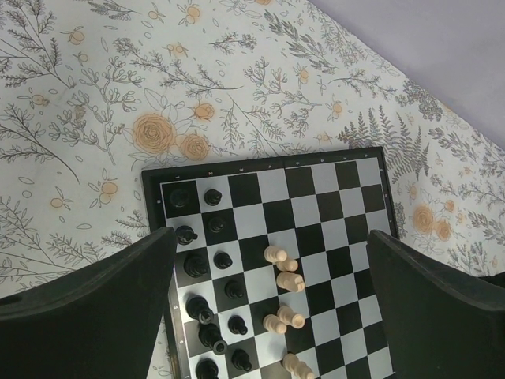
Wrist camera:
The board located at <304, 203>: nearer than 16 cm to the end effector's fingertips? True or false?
false
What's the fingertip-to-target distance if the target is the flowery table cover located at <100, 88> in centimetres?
25.3
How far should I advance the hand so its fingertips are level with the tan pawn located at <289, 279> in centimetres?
6.2
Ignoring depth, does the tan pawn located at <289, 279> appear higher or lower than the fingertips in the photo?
lower
